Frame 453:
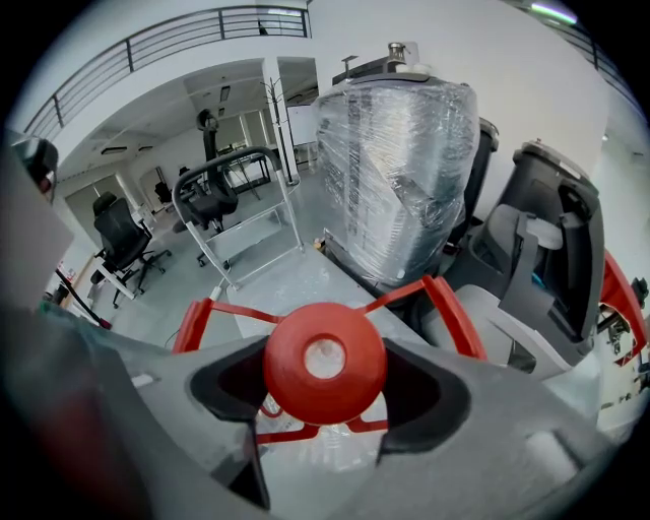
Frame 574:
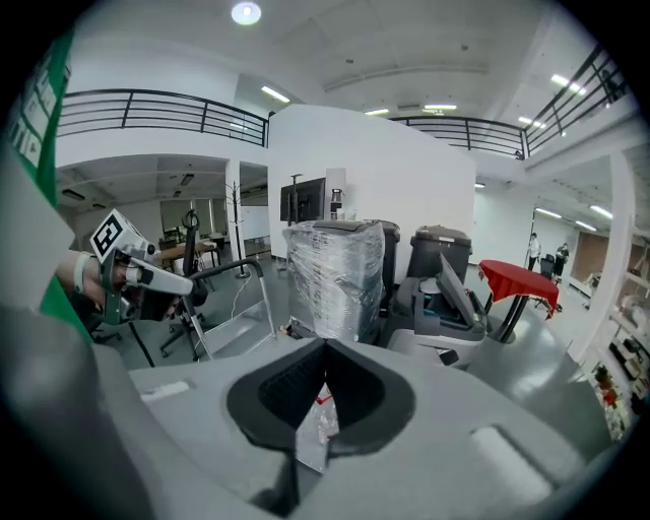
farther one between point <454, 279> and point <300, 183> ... Point <300, 183>
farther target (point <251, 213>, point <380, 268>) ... Point <251, 213>
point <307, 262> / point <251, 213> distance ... 3.36m
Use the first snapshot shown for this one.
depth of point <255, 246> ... 1.44m
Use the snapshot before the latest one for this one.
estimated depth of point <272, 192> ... 2.37m
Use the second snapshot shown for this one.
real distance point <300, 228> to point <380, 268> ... 0.62m
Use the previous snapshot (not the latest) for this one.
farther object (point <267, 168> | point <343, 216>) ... Point <267, 168>
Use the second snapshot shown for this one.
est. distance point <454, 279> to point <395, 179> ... 1.80m
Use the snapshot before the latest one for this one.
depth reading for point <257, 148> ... 0.57m
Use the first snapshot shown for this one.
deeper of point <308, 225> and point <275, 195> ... Point <275, 195>
